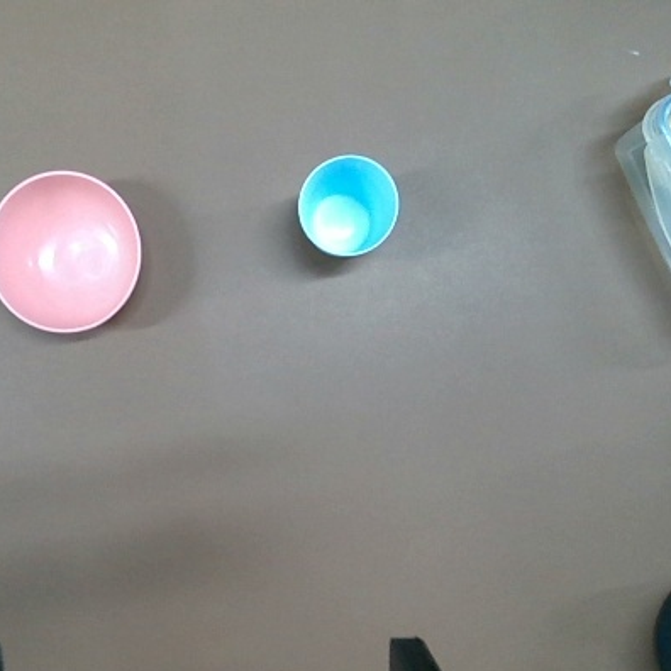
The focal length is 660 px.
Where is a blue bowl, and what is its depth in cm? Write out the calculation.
Location: (349, 202)
Opposite edges: (312, 241), (384, 169)
Size in the image = √((384 - 312)² + (241 - 169)²) = 102 px
Real size ≈ 8.4 cm
Distance = focal length × real size / size in the image = 660 × 8.4 / 102 = 54.4 cm
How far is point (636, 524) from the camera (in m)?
0.587
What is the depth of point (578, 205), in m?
0.564
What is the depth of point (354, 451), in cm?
59.9
